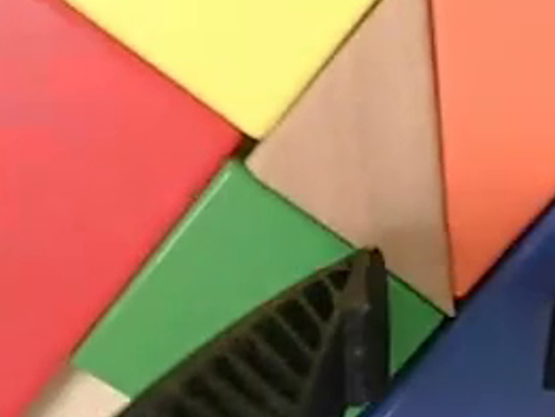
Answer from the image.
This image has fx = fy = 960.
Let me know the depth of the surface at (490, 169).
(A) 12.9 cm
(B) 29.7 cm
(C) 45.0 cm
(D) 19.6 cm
(A)
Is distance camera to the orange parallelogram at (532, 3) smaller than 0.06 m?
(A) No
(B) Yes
(A)
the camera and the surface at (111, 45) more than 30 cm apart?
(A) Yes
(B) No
(B)
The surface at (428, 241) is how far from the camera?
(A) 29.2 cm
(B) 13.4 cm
(B)
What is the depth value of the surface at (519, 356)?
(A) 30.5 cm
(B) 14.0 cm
(B)
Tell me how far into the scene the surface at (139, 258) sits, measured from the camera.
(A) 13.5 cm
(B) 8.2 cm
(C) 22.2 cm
(A)
